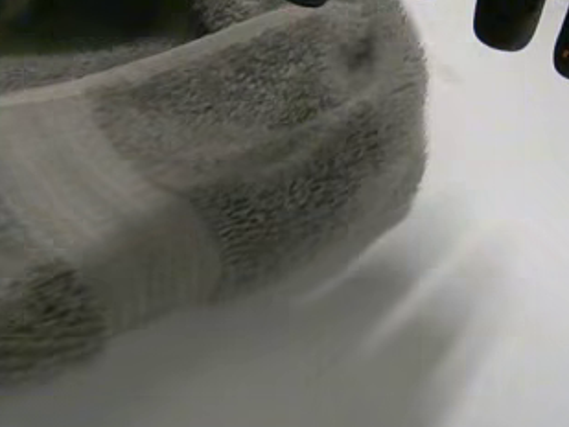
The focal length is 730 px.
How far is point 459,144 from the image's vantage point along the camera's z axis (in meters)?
0.323

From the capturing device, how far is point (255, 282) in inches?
8.13

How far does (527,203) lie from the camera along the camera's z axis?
0.302 meters

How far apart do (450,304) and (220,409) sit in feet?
0.305

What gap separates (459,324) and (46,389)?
0.127 m

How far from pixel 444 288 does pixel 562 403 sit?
50 mm

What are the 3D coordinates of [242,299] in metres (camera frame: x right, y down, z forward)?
(-0.012, 0.024, 0.203)

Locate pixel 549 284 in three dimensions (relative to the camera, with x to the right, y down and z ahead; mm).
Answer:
(96, 26, 261)

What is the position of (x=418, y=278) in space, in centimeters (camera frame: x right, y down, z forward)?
(4.4, 2.2, 23.8)

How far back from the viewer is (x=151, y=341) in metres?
0.182

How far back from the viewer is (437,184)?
0.288 m

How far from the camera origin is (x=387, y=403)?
7.62 inches

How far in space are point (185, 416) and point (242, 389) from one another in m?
0.018

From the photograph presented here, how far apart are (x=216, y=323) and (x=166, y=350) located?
1.8cm

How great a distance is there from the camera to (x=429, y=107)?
1.125 ft

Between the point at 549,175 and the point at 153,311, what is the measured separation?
214 millimetres

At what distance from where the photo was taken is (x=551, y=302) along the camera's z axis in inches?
9.96

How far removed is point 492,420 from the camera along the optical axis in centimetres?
20.2
